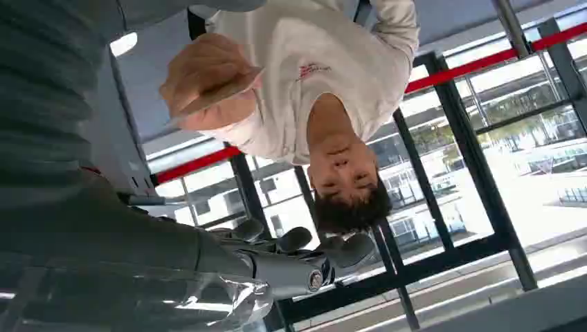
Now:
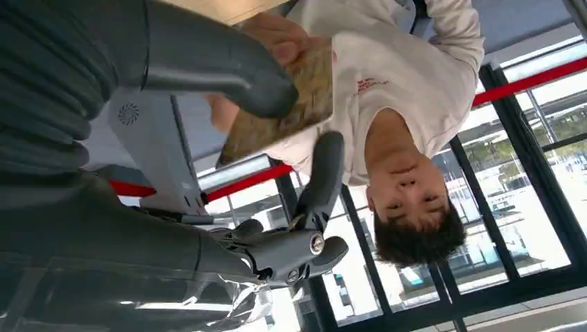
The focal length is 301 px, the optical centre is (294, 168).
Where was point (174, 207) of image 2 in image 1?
[121, 187]
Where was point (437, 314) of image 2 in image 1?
[383, 284]
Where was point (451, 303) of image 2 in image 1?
[396, 274]
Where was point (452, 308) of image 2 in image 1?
[396, 278]
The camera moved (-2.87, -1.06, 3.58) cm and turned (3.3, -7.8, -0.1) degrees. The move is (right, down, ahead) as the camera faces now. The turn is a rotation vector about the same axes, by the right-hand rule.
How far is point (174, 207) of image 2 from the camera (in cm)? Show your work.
Match in image 1: (121, 187)
Lens distortion: small
Without the rotation = (121, 187) rotated by (-3.3, 7.8, 0.1) degrees = (171, 202)
Shift in y = 202 - 207 = -5 px, too small to triangulate
Estimated depth ≈ 119.9 cm
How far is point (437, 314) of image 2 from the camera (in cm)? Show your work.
Match in image 1: (383, 284)
Lens distortion: small
Without the rotation = (383, 284) rotated by (-3.3, 7.8, 0.1) degrees = (432, 311)
Shift in x = 432 - 437 = -5 px, too small to triangulate
Estimated depth ≈ 298.6 cm
